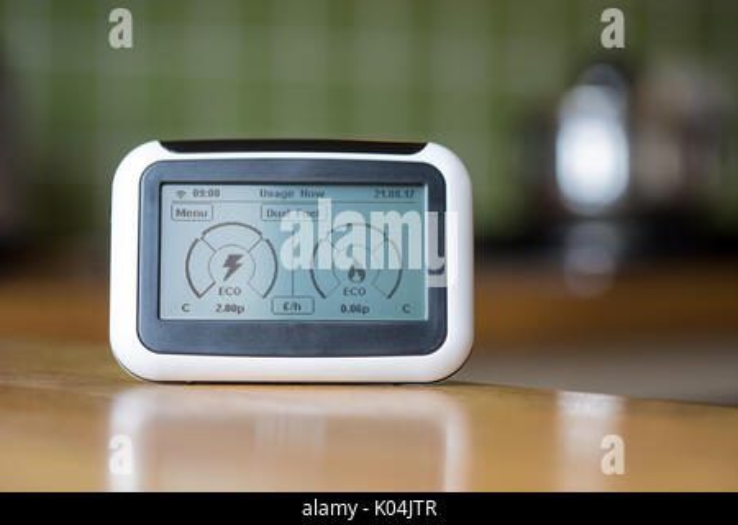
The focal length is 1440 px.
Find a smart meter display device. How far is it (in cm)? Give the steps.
Location: (291, 260)
Opposite edges: (113, 260), (471, 263)
Size in the image = sqrt((471 - 113)^2 + (263 - 260)^2) = 358 px
Physical size: about 12.4 cm
Distance from the camera = focal length * physical size / size in the image = 1440 * 12.4 / 358 = 49.9 cm
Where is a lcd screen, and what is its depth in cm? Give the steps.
Location: (294, 253)
Opposite edges: (159, 253), (425, 253)
Size in the image = 425 - 159 = 266 px
Physical size: about 9.3 cm
Distance from the camera = focal length * physical size / size in the image = 1440 * 9.3 / 266 = 50.3 cm
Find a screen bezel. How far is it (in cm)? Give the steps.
Location: (282, 330)
Opposite edges: (138, 258), (443, 287)
Size in the image = sqrt((443 - 138)^2 + (287 - 258)^2) = 306 px
Physical size: about 10.6 cm
Distance from the camera = focal length * physical size / size in the image = 1440 * 10.6 / 306 = 49.9 cm
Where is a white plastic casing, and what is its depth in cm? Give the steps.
Location: (287, 365)
Opposite edges: (110, 286), (471, 289)
Size in the image = sqrt((471 - 110)^2 + (289 - 286)^2) = 361 px
Physical size: about 12.4 cm
Distance from the camera = focal length * physical size / size in the image = 1440 * 12.4 / 361 = 49.5 cm
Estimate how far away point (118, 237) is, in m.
0.50
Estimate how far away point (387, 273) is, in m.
0.50
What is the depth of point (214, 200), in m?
0.50
